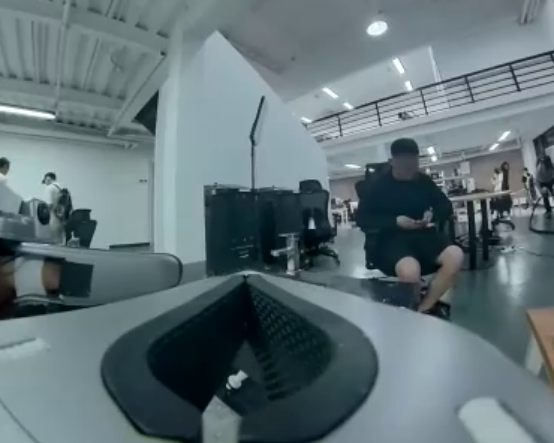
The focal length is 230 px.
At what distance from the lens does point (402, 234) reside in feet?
4.07

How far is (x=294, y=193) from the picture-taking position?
98.77 inches

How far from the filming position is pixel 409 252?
119.3 centimetres

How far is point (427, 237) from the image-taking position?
1.18m

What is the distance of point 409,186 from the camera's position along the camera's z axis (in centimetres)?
126.8

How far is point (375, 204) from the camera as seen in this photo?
1.31 metres

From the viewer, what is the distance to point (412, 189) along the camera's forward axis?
1.26 m

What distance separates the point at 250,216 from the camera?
1.87 m
